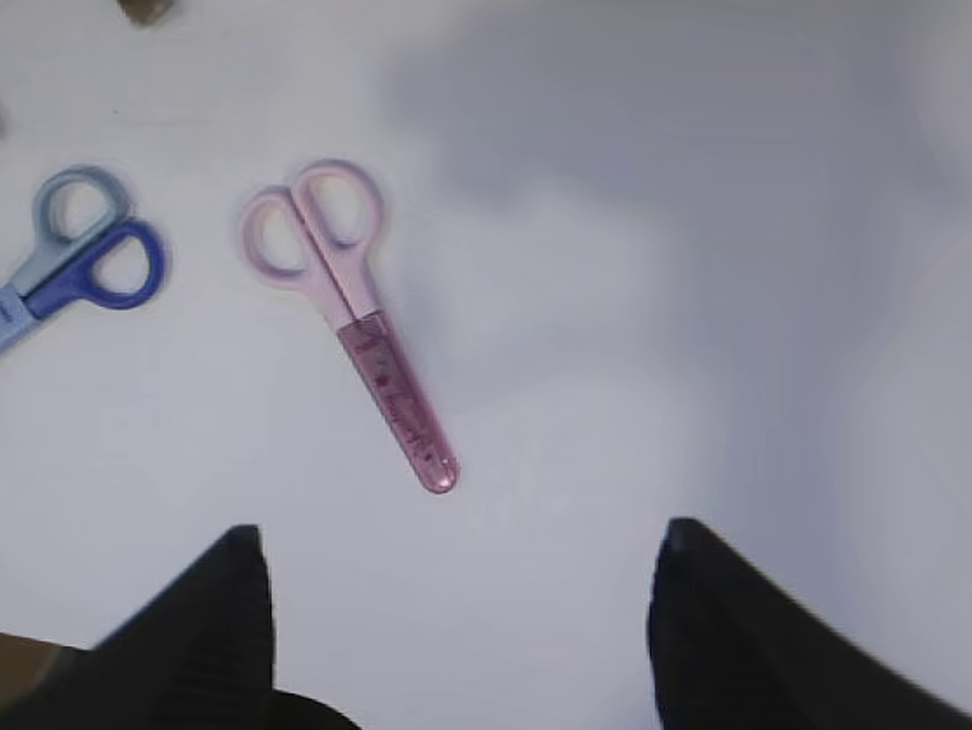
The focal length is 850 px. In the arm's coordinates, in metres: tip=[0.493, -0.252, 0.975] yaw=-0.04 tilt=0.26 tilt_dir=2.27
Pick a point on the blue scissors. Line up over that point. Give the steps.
Blue scissors: pixel (56, 277)
Going straight down, the gripper lands at: (540, 319)
Error right in the image ≈ -0.176 m
Error up in the image ≈ 0.012 m
Image right, in the arm's axes = (cos(yaw), sin(yaw)) = (cos(-0.04), sin(-0.04)) = (0.999, -0.040)
Image up, in the arm's axes = (-sin(yaw), cos(yaw)) = (0.040, 0.999)
Move = error right × image right + error up × image up = -0.176 × (0.999, -0.040) + 0.012 × (0.040, 0.999) = (-0.175, 0.019) m
Target = tip + move = (0.493, -0.252) + (-0.175, 0.019) = (0.318, -0.233) m
Length of the move = √((-0.175)² + 0.019²) = 0.176 m
Already lined up (within 0.02 m)? 0.176 ≥ 0.02, so no
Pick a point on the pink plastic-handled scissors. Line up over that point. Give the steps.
Pink plastic-handled scissors: pixel (335, 277)
Going straight down, the gripper lands at: (540, 319)
Error right in the image ≈ -0.073 m
Error up in the image ≈ 0.014 m
Image right, in the arm's axes = (cos(yaw), sin(yaw)) = (cos(-0.04), sin(-0.04)) = (0.999, -0.040)
Image up, in the arm's axes = (-sin(yaw), cos(yaw)) = (0.040, 0.999)
Move = error right × image right + error up × image up = -0.073 × (0.999, -0.040) + 0.014 × (0.040, 0.999) = (-0.072, 0.017) m
Target = tip + move = (0.493, -0.252) + (-0.072, 0.017) = (0.421, -0.235) m
Length of the move = √((-0.072)² + 0.017²) = 0.074 m
Already lined up (within 0.02 m)? 0.074 ≥ 0.02, so no
